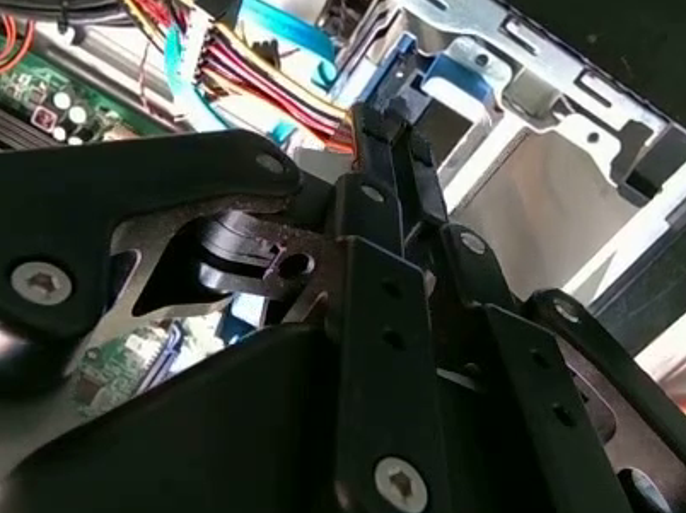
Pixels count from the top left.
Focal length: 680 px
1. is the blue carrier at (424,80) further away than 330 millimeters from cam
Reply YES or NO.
NO
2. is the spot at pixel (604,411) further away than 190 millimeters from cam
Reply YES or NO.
NO
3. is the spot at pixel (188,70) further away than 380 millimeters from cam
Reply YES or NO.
NO
